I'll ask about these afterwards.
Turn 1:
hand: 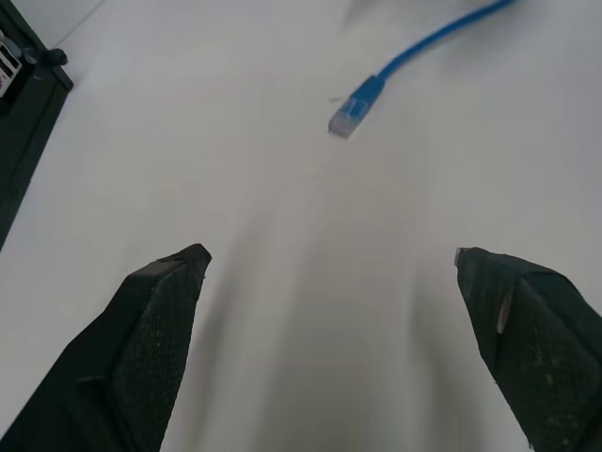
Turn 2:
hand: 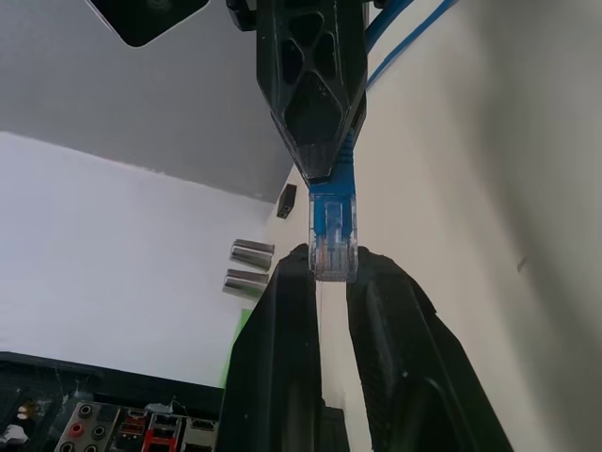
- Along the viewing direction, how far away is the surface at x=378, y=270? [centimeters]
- Along the camera's viewing axis, the surface at x=378, y=270 is 7.9 cm out.
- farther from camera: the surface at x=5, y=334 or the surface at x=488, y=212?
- Between the surface at x=5, y=334 and the surface at x=488, y=212, the more distant from the lens is the surface at x=5, y=334.
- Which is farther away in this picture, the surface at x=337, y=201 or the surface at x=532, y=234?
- Given the surface at x=337, y=201 and the surface at x=532, y=234, the farther one from the lens is the surface at x=532, y=234.
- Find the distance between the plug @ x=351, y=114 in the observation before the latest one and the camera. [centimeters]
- The camera sees the plug @ x=351, y=114 in the observation before the latest one at a depth of 18.5 cm.
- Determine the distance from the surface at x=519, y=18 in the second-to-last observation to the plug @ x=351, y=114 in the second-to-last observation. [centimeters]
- Taking depth into account, the surface at x=519, y=18 in the second-to-last observation and the plug @ x=351, y=114 in the second-to-last observation are 12.2 cm apart.
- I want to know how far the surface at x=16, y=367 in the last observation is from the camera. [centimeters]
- The camera is separated from the surface at x=16, y=367 in the last observation by 23.6 cm.
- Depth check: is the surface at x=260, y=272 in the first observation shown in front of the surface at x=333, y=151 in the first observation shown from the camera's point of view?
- Yes.
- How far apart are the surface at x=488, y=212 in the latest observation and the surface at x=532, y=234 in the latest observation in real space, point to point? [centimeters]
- In the real scene, the surface at x=488, y=212 in the latest observation and the surface at x=532, y=234 in the latest observation are separated by 3.0 cm, point to point.
